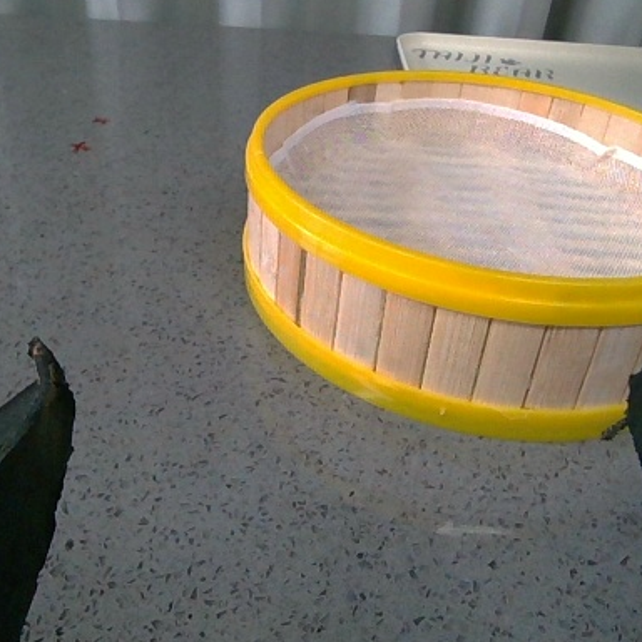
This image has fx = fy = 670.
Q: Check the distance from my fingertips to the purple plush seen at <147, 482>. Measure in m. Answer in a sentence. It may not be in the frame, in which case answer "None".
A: None
